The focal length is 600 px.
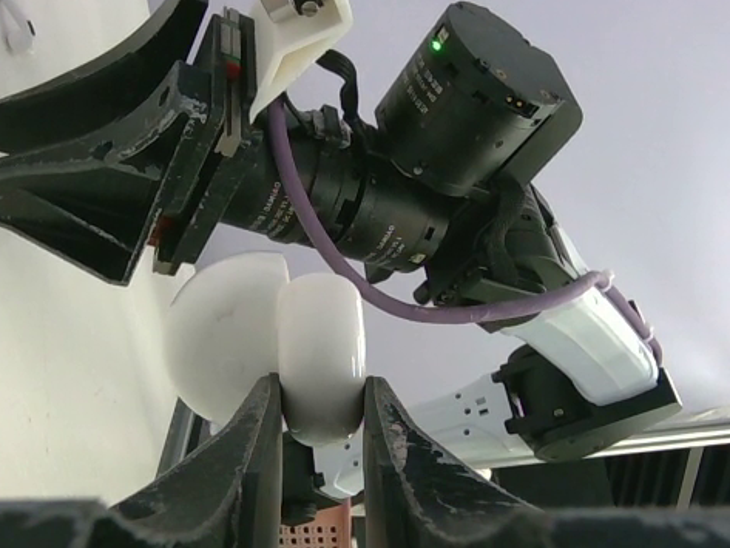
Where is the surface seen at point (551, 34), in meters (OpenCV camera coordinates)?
(0.233, -0.299, 0.779)

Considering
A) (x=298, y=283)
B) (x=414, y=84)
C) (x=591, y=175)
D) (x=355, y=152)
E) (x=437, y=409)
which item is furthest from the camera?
(x=591, y=175)

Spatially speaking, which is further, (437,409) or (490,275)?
(437,409)

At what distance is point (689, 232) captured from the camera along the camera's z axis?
0.915 meters

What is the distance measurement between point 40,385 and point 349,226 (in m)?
0.187

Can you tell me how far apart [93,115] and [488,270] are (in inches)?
7.30

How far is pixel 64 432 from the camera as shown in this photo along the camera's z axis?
327 mm

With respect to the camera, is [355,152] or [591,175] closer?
[355,152]

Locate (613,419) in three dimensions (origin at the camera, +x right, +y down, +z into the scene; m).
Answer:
(0.170, 0.100, 0.416)

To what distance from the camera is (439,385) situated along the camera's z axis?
3.192ft

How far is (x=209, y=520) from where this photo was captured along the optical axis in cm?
6.2

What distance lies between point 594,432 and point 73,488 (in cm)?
34.3

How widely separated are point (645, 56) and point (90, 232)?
2.558 feet

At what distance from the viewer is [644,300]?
0.952 metres

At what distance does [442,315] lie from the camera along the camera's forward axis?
28.2 centimetres

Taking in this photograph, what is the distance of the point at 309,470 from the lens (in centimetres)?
56.5

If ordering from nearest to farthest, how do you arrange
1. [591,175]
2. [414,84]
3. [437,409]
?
[414,84], [437,409], [591,175]

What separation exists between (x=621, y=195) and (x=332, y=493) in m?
0.597

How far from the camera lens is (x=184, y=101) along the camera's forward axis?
194mm

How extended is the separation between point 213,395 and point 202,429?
53.7cm

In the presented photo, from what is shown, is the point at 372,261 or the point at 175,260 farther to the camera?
the point at 372,261

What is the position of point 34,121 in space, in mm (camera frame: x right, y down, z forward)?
(-138, -64, 246)

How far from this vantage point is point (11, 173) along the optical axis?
0.722ft
